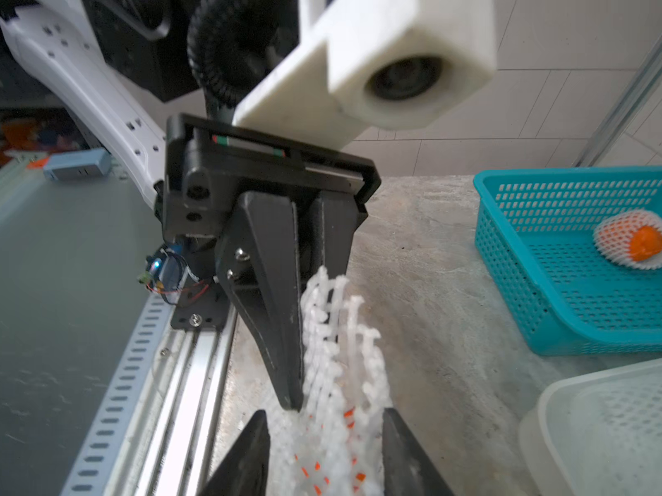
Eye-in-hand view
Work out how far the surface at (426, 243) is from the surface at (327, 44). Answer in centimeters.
45.7 centimeters.

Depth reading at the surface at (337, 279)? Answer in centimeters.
12.1 centimeters.

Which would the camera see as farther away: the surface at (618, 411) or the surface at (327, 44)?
The surface at (618, 411).

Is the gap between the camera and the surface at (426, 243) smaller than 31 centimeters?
Nope.

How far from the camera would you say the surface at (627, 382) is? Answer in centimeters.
27.3 centimeters.

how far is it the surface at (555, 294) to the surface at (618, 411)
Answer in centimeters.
10.8 centimeters.

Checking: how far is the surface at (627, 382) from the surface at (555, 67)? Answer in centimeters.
53.9 centimeters.

